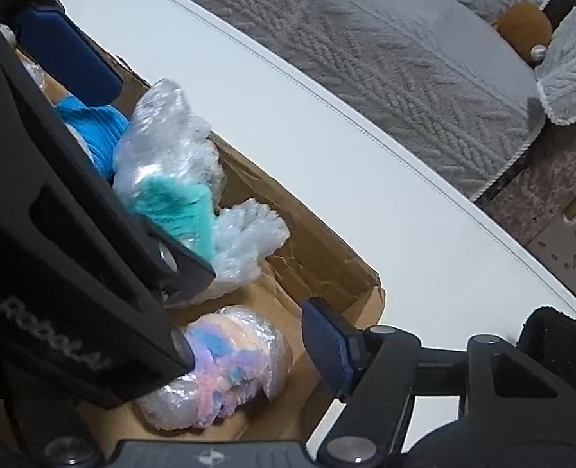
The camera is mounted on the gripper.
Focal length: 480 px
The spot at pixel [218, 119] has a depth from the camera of 28 cm.
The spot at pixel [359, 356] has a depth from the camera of 10 cm.
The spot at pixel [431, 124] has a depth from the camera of 97 cm.
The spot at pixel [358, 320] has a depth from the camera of 17 cm.
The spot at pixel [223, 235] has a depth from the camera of 15 cm.
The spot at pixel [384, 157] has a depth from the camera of 35 cm.
